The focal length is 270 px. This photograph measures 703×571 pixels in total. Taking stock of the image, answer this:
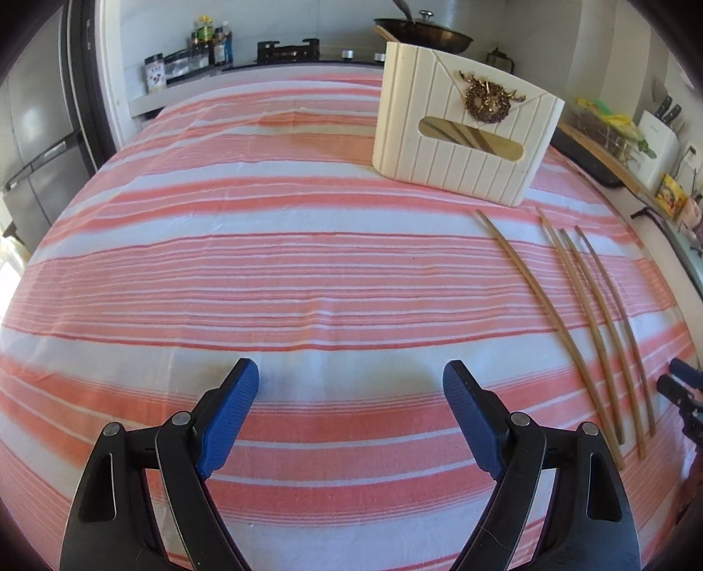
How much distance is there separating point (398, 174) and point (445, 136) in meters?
0.055

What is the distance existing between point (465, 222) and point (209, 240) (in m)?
0.189

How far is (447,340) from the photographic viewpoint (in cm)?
13.3

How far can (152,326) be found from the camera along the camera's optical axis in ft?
0.401

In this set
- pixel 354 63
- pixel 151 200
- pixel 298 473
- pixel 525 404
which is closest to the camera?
pixel 298 473

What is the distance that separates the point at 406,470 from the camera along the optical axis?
9.3cm

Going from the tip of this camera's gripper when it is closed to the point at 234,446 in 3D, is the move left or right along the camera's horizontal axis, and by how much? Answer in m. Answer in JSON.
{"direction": "left", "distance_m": 0.048}

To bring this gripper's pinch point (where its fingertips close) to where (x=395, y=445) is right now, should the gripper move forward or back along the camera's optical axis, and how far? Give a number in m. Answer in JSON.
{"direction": "back", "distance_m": 0.030}

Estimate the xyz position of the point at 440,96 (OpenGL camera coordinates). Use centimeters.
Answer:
(6.9, 14.6, -15.7)

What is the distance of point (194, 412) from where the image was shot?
0.072 m

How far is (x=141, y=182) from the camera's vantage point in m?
0.211

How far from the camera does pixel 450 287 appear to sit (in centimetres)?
15.4

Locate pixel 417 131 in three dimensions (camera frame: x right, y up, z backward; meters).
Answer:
(0.055, 0.127, -0.186)

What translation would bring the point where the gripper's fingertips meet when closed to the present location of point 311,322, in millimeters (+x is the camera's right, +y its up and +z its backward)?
(-19, 19, -3)

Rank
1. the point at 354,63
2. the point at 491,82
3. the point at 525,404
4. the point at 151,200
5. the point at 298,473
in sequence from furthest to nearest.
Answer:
the point at 354,63 → the point at 151,200 → the point at 491,82 → the point at 525,404 → the point at 298,473

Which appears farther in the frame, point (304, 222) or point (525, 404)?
point (304, 222)

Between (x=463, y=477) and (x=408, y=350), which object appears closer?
(x=463, y=477)

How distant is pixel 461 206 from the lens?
0.208 m

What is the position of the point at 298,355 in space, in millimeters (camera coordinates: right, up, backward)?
(-24, -30, -123)

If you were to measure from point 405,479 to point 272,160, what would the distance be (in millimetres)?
267

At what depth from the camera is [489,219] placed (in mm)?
202

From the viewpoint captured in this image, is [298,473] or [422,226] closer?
[298,473]

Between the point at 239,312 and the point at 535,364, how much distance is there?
0.168m

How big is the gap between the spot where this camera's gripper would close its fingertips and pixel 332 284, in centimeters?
4.3

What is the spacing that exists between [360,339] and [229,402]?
0.069 metres

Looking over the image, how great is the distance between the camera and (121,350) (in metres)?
0.110

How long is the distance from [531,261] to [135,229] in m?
0.320
